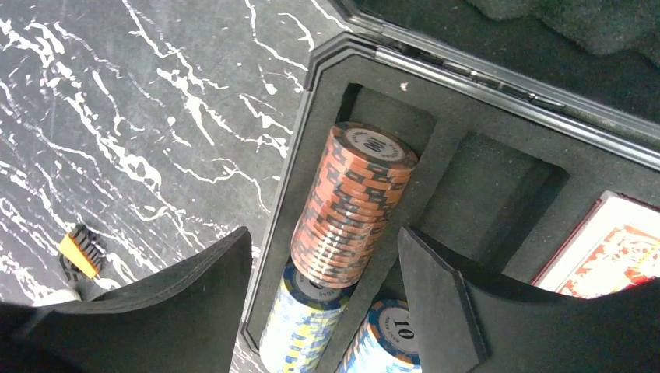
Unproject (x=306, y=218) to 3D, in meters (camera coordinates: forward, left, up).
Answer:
(0.155, 0.011, -0.013)

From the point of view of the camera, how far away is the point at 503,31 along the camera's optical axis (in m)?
0.15

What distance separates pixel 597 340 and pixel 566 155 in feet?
0.31

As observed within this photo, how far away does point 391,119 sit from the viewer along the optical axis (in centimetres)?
14.6

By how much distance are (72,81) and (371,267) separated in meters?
0.28

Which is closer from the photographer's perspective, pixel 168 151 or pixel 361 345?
pixel 361 345

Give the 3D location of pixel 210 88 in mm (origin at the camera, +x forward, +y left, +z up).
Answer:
(226, 81, 68)

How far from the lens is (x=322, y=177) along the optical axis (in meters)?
0.14

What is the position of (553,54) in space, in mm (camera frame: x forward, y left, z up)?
(146, -97, 59)

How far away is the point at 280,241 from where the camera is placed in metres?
0.18

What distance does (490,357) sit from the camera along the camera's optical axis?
0.218 ft

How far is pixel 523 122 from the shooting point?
0.391ft

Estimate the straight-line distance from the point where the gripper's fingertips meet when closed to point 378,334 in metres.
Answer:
0.06

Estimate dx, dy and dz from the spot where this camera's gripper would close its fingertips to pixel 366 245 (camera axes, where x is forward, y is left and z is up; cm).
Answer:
(0.3, -1.8, -0.6)

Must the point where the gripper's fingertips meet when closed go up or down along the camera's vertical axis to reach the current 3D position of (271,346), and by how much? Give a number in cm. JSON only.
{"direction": "down", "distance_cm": 7.2}

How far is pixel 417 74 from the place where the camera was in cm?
12.7

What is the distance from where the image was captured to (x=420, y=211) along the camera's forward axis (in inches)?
5.81

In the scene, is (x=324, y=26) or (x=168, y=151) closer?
(x=324, y=26)

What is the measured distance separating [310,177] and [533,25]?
0.12m

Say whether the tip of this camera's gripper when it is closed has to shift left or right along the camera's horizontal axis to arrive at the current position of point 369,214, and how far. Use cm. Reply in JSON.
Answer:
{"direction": "right", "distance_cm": 1.8}

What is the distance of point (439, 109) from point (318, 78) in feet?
0.17

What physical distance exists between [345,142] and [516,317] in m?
0.09

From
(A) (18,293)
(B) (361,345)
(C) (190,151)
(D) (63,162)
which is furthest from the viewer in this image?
(A) (18,293)

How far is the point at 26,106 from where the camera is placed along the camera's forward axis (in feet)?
1.01

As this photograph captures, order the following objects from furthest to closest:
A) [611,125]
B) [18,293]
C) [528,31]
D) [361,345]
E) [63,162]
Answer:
[18,293]
[63,162]
[361,345]
[528,31]
[611,125]

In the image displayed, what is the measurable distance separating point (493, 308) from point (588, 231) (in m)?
0.08

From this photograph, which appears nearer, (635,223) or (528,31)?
(635,223)
